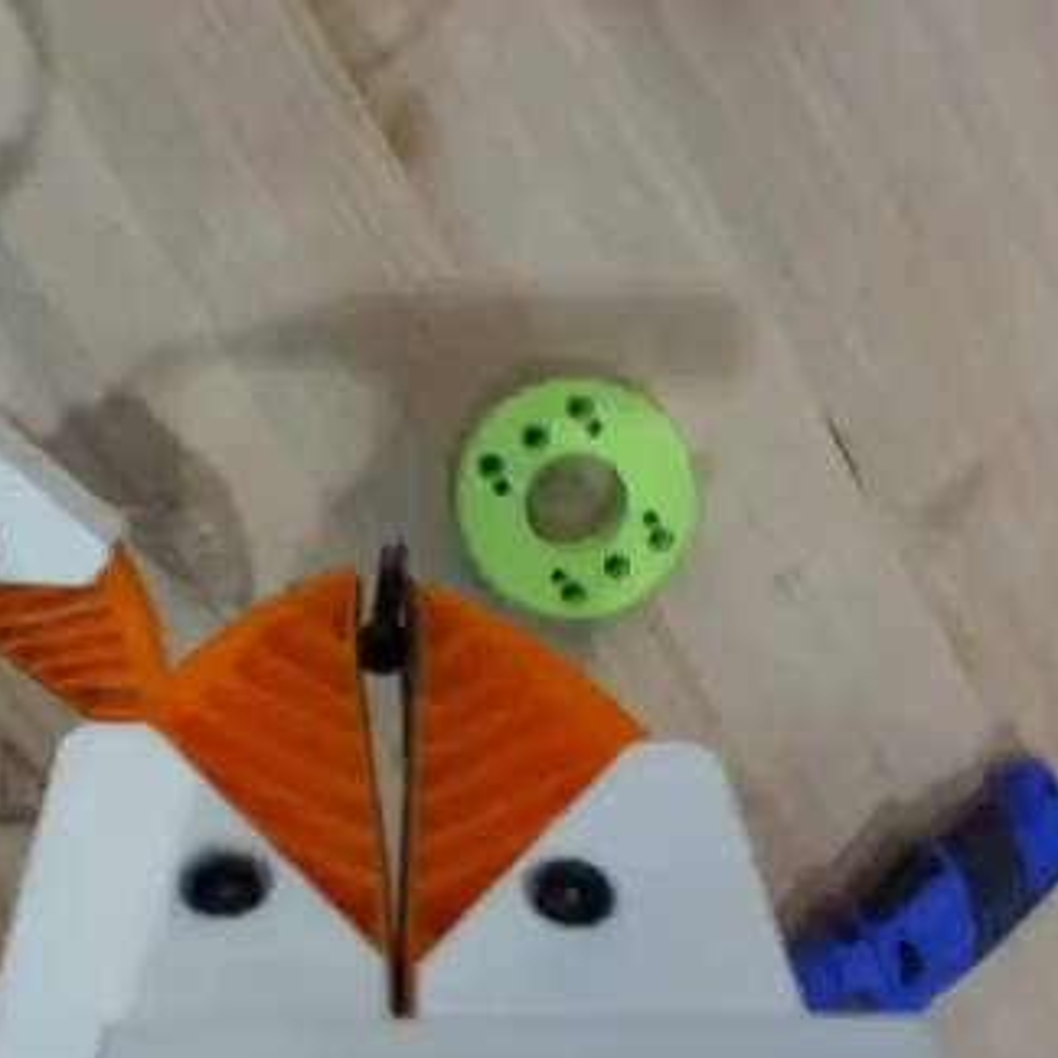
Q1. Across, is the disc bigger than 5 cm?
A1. yes

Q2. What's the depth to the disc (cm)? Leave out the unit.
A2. 45.7

